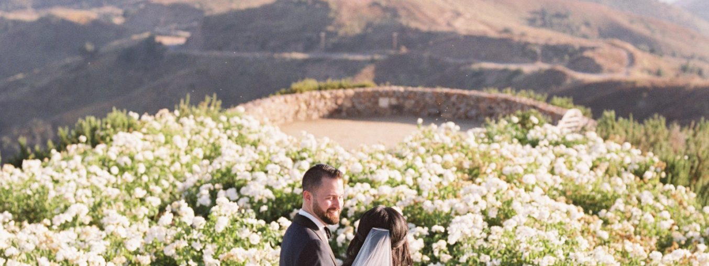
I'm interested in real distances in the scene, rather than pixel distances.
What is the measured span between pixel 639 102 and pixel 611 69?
24.6 meters

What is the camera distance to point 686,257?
22.8 ft

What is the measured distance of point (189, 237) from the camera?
6465mm

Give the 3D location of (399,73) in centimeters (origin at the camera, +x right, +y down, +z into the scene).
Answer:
(573, -758, 7981)

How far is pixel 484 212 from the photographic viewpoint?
7.61 metres

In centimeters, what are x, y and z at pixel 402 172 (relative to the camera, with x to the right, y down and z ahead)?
(68, 55, 889)

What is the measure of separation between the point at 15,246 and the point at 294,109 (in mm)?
11221

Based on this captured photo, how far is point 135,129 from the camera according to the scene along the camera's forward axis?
40.6 ft

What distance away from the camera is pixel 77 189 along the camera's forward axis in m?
8.51

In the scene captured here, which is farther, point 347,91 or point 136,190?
point 347,91

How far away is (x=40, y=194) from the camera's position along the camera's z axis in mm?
8367

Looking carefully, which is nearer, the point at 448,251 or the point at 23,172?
the point at 448,251

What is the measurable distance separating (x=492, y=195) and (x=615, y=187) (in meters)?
2.75

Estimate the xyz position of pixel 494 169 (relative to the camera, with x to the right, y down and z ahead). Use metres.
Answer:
(2.14, 0.56, 9.62)

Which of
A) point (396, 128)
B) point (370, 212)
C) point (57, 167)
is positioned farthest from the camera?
point (396, 128)

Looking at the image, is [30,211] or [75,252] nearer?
[75,252]

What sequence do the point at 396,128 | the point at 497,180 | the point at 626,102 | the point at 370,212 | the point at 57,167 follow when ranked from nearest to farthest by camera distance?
the point at 370,212, the point at 497,180, the point at 57,167, the point at 396,128, the point at 626,102

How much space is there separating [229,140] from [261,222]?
188 inches

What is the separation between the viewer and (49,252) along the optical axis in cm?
654

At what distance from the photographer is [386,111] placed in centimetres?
1884

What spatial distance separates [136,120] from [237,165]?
15.7 ft

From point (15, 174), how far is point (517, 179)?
7.21 metres

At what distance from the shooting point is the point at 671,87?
51094 millimetres
